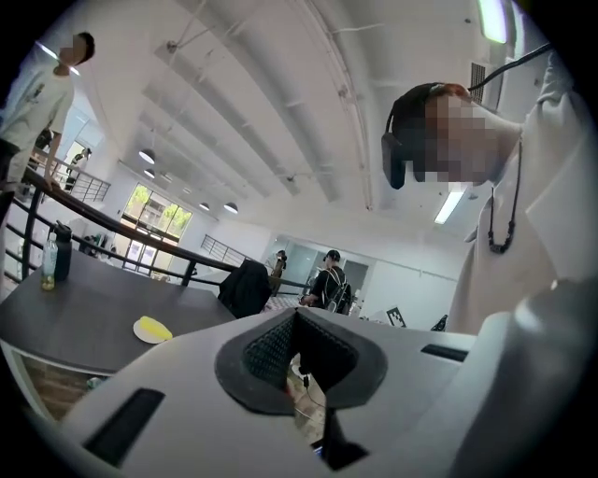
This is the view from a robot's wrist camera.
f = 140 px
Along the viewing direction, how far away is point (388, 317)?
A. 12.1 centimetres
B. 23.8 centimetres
B
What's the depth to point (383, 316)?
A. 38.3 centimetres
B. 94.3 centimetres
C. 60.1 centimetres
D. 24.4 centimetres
D
